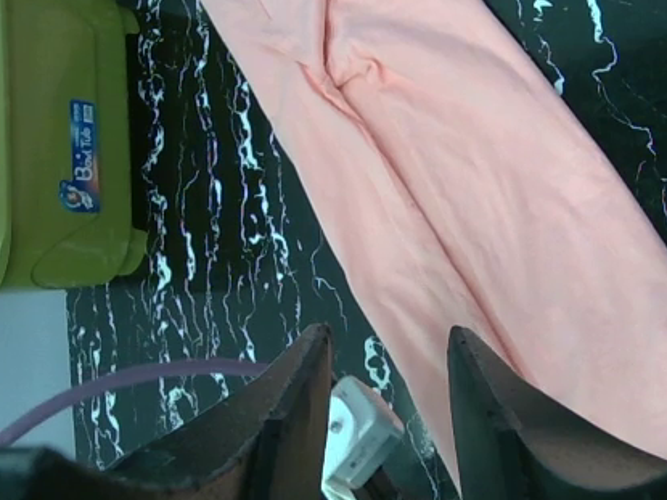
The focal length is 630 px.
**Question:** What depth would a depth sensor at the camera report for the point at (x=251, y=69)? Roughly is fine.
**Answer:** I'd estimate 61 cm.

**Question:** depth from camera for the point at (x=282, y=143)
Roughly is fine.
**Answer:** 58 cm from the camera.

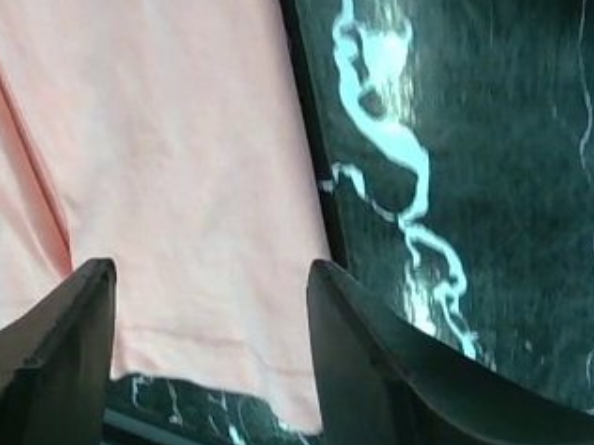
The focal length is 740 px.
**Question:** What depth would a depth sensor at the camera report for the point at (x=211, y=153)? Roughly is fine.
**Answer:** I'd estimate 25 cm.

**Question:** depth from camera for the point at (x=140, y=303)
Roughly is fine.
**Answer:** 31 cm from the camera.

